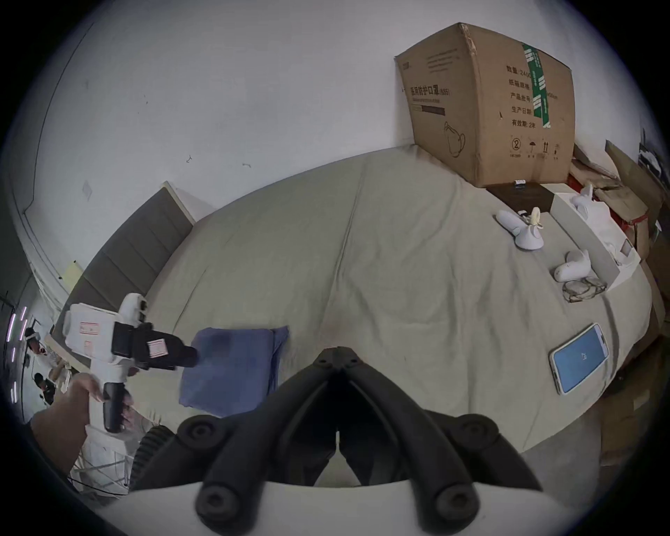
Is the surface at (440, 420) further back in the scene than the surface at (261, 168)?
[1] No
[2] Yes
1

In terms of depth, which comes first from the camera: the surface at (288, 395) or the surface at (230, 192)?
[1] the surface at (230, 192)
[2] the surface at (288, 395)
2

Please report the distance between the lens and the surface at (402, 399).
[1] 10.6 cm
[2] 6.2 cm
2

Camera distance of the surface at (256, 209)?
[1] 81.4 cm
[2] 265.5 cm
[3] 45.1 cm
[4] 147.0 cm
1

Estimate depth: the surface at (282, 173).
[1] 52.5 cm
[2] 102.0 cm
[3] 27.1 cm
2

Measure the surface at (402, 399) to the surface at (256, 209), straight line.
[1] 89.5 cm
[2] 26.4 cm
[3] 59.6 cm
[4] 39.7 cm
1

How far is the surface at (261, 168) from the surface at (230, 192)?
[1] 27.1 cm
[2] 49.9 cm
1

